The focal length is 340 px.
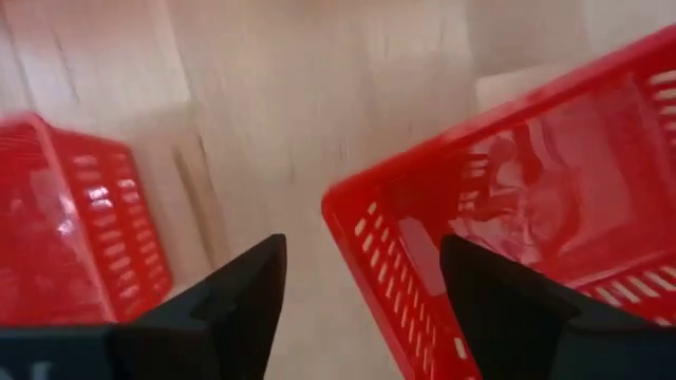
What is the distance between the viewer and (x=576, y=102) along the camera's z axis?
15.3cm

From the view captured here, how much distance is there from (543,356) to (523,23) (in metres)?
0.145

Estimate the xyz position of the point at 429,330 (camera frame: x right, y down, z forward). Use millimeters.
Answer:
(43, 66, 161)

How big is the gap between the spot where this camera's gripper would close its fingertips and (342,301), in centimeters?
9.1

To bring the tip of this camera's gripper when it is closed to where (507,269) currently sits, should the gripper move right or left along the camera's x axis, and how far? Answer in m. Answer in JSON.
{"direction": "right", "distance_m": 0.028}

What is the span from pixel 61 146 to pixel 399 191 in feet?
0.498

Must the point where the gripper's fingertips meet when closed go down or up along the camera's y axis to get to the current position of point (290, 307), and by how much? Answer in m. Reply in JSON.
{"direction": "down", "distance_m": 0.048}

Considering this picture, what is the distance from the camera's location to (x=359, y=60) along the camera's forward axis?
165 mm

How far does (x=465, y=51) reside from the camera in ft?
0.514

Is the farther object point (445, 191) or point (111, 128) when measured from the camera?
point (111, 128)

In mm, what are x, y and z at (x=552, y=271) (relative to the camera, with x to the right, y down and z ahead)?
(106, 40, 167)

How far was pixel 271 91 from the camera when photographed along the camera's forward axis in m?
0.174

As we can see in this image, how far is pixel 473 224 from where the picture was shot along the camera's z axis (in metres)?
0.169

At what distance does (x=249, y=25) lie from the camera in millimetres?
169

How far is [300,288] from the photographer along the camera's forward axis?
0.191 meters

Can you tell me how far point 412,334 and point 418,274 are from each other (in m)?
0.037

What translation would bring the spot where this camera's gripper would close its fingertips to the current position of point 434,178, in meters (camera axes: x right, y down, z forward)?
(0.037, -0.024, 0.059)

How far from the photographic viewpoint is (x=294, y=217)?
185mm

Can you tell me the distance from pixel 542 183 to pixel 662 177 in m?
0.050

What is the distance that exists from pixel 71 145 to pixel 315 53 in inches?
4.62

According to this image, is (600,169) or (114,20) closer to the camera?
(600,169)

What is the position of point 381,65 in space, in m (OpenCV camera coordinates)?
(0.021, -0.060, 0.164)

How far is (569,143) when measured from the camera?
0.513 feet

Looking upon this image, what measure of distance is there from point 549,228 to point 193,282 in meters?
0.194

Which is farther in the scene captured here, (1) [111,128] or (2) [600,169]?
(1) [111,128]
